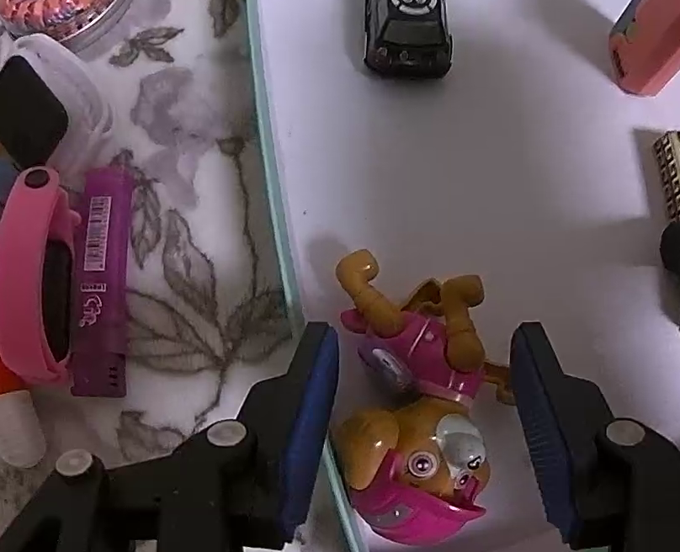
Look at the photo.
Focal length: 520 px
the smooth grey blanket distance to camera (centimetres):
no smooth grey blanket visible
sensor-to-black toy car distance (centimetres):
17
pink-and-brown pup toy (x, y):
x=415, y=384
